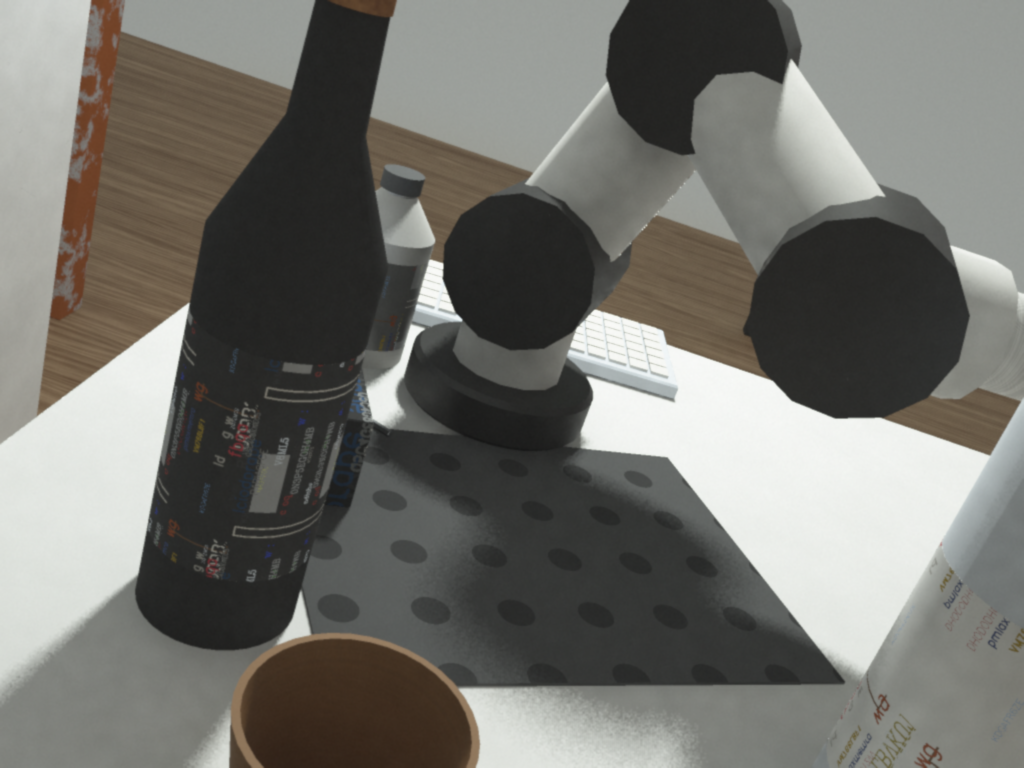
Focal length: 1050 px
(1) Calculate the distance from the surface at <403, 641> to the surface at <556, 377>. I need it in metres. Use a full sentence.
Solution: The 3D distance between the surface at <403, 641> and the surface at <556, 377> comes to 0.286m.
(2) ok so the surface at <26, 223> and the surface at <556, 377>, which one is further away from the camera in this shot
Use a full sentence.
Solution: Of the surface at <26, 223> and the surface at <556, 377>, the more distant from the viewpoint is the surface at <26, 223>.
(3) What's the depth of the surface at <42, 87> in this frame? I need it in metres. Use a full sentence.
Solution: The depth of the surface at <42, 87> is 0.951m.
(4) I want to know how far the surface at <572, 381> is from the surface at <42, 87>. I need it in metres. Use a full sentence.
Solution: As the crow flies, the surface at <572, 381> to the surface at <42, 87> is 0.568m.
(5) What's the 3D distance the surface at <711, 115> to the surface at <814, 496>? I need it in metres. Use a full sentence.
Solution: The distance from the surface at <711, 115> to the surface at <814, 496> is 0.343m.
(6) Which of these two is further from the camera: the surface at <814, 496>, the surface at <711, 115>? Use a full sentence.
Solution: Between the surface at <814, 496> and the surface at <711, 115>, the object deeper in the scene is the surface at <814, 496>.
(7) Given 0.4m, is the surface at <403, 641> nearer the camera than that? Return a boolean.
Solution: False
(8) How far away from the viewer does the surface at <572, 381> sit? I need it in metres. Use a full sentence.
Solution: Relative to the camera, the surface at <572, 381> sits at a depth of 0.778m.
